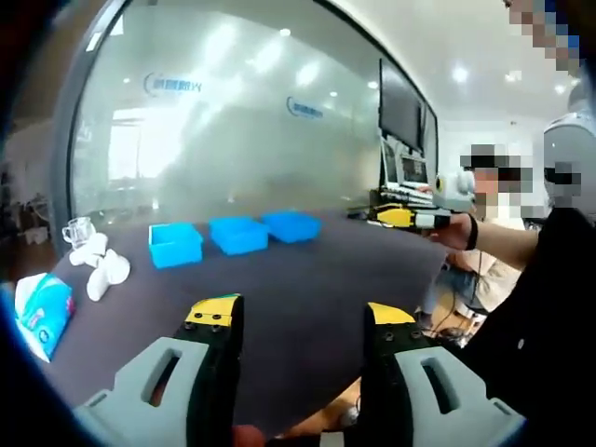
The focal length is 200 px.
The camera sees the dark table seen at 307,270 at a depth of 0.381 metres.
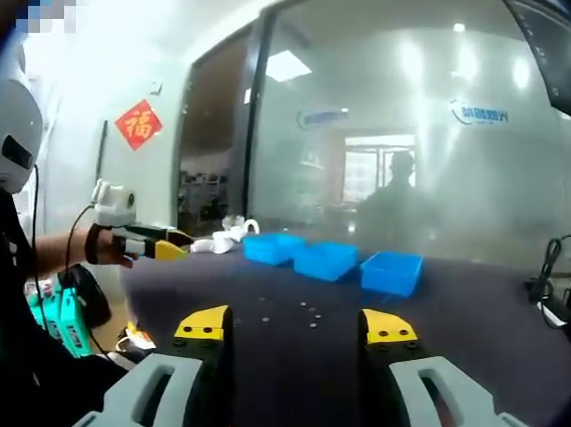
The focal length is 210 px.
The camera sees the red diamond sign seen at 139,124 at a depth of 1.325 metres.
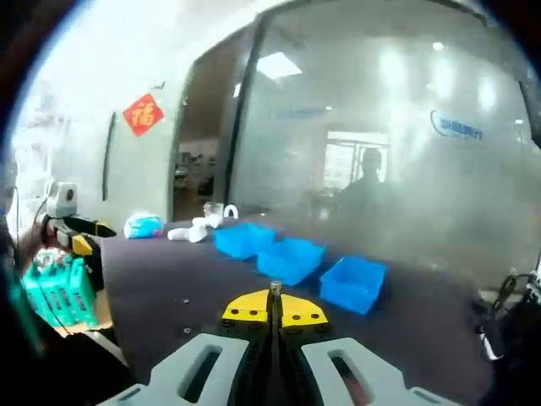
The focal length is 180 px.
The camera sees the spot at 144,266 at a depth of 0.324 metres.
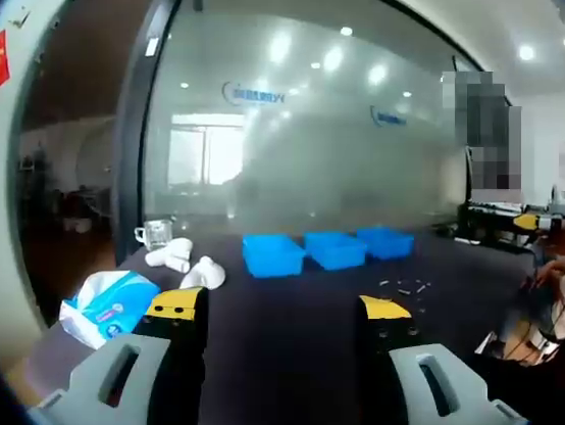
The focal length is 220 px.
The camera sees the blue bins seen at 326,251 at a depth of 0.474 metres.
